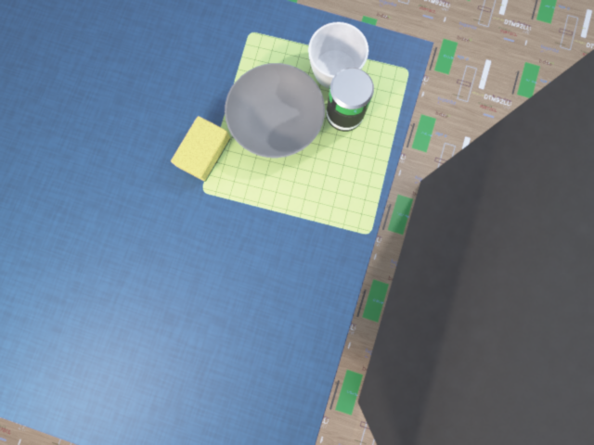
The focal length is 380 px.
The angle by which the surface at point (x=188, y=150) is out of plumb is 90°.
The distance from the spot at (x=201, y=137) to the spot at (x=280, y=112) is 16.0cm.
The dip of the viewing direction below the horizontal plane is 82°.
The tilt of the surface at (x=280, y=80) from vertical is 50°.
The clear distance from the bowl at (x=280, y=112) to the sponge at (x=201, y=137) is 0.7cm.
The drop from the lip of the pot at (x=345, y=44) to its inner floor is 6.5cm.
